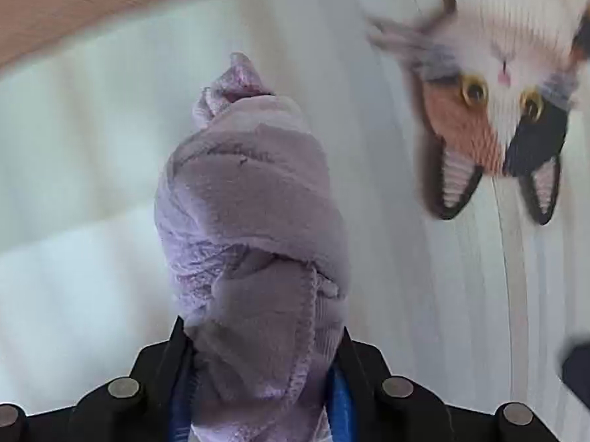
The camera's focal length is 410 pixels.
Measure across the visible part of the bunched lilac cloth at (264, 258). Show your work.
Real span ≈ 4.7 cm
Edge pixels: (170, 275), (346, 244)
Span in pixels = sqrt((346 - 170)^2 + (275 - 244)^2) = 179 px
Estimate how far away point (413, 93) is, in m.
0.180
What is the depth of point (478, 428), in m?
0.064
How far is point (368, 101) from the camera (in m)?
0.179
